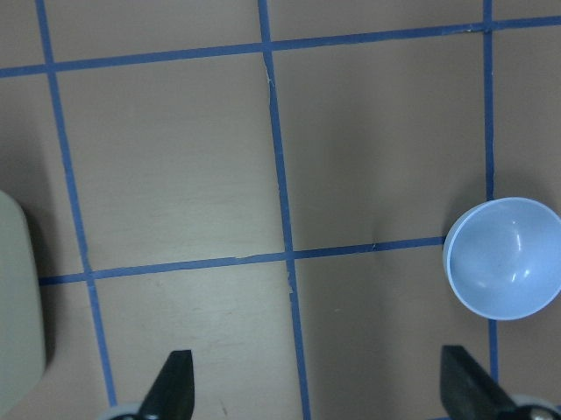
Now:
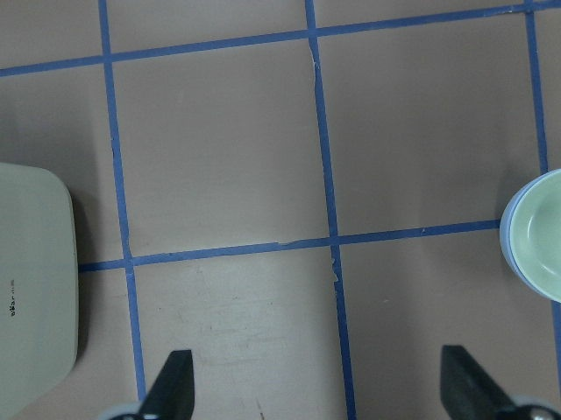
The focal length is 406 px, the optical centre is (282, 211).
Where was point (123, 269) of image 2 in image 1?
[84, 283]
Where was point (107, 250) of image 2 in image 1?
[66, 264]
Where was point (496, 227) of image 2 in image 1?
[441, 244]
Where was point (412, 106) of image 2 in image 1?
[367, 125]
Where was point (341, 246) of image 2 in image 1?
[296, 260]
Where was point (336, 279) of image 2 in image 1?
[291, 291]
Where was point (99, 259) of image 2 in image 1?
[59, 273]
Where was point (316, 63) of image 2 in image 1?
[270, 78]
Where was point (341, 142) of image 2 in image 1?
[297, 160]
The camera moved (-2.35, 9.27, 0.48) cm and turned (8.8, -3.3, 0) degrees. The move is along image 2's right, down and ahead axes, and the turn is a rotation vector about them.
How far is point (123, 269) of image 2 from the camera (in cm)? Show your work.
In image 1: (84, 283)
Lens distortion: small
Corrected for the turn = (84, 283) rotated by (-8.8, 3.3, 0) degrees = (105, 347)
Disparity in y = 347 − 269 = 78 px
Pixels from centre = 347 − 211 = 136 px
Depth = (focal length × move down − pixels from centre × move ahead) ÷ disparity = (406 × 9.27 − 136 × 0.48) ÷ 78 = (3763.62 − 65.28) ÷ 78 = 3698.34 ÷ 78 = 47.4 cm
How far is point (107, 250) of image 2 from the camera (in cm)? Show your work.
In image 1: (66, 264)
Lens distortion: small
Corrected for the turn = (66, 264) rotated by (-8.8, 3.3, 0) degrees = (89, 327)
Disparity in y = 327 − 250 = 77 px
Pixels from centre = 327 − 211 = 116 px
Depth = (focal length × move down − pixels from centre × move ahead) ÷ disparity = (406 × 9.27 − 116 × 0.48) ÷ 77 = (3763.62 − 55.68) ÷ 77 = 3707.94 ÷ 77 = 48.2 cm
